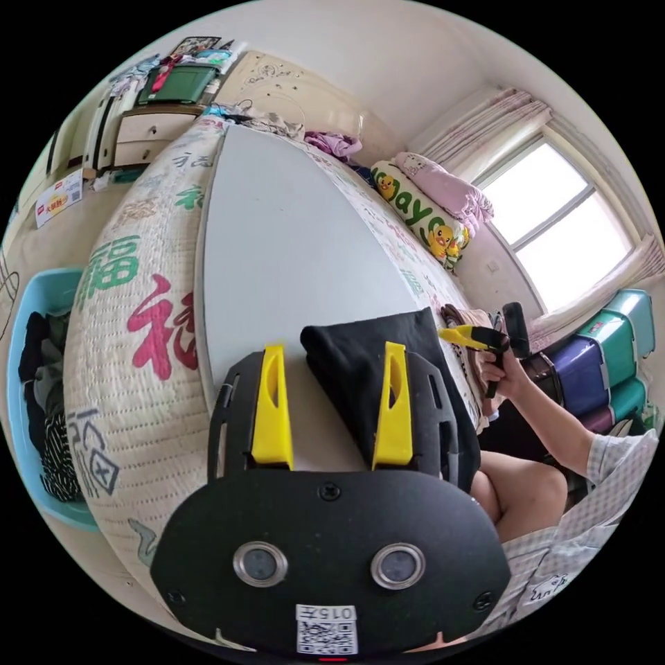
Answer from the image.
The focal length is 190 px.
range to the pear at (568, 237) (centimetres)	Not visible
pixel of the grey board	(277, 235)
